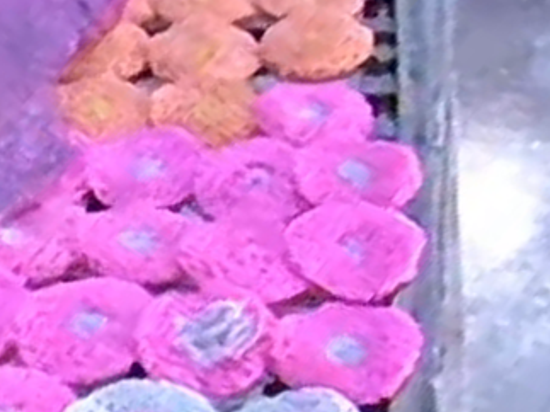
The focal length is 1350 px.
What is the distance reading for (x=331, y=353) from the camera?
700 mm

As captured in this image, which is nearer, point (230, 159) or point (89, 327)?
point (89, 327)

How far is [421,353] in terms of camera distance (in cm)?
70.4

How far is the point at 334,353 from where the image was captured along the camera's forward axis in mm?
700

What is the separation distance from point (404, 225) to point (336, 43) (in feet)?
0.686

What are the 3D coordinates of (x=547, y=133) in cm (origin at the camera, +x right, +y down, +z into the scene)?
(49.4, -13.1, 246.7)

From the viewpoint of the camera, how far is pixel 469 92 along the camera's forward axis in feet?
8.286

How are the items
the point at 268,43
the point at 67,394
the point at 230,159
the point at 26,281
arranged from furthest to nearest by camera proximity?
the point at 268,43, the point at 230,159, the point at 26,281, the point at 67,394

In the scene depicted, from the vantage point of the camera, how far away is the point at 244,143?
0.849 metres

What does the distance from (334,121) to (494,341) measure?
49.09 inches

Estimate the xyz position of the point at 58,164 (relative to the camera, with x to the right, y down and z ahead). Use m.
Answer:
(-0.134, -0.026, 0.837)

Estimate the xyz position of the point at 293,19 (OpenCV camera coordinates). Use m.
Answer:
(0.013, -0.134, 0.972)

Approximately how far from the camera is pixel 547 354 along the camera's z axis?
203.1cm

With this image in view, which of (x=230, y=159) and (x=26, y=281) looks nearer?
(x=26, y=281)

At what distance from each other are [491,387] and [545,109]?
761mm

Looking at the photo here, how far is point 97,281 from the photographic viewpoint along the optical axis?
2.441 feet

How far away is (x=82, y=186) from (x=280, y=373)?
20.6cm

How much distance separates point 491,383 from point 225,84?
3.788 ft

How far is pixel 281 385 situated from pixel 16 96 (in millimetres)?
317

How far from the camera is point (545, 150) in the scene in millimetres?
2420

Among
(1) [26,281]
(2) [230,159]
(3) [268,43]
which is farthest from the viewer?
(3) [268,43]

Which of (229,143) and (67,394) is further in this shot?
(229,143)

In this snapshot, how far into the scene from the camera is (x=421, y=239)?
0.778 metres
